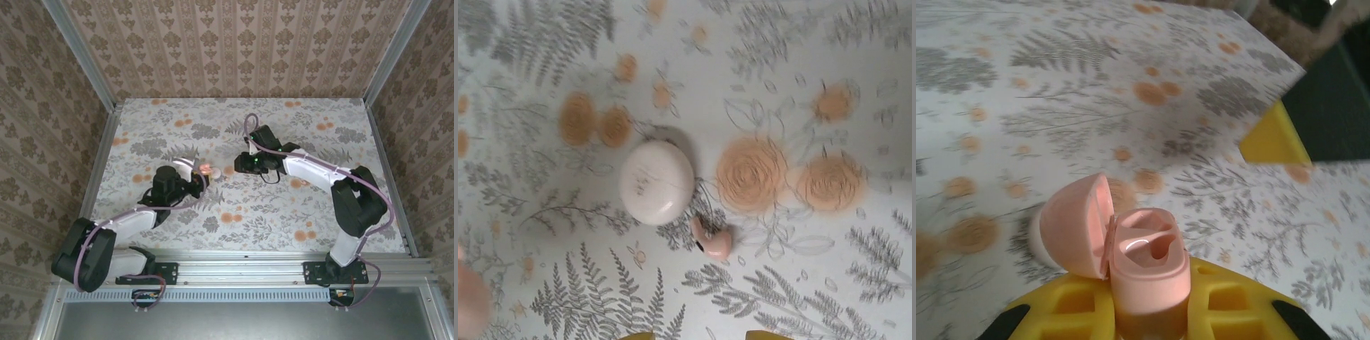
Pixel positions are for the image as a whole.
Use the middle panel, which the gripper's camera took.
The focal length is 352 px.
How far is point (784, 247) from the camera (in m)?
0.18
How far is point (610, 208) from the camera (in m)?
0.24
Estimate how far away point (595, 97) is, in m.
0.25
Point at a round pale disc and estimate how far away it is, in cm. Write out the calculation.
Position in the image: (657, 182)
Endpoints: (631, 214), (682, 151)
Size in the image = sqrt((682 - 631)^2 + (214 - 151)^2) = 81 px
True size: about 4.8 cm
Depth = focal length * true size / size in the image = 352 * 4.8 / 81 = 20.9 cm
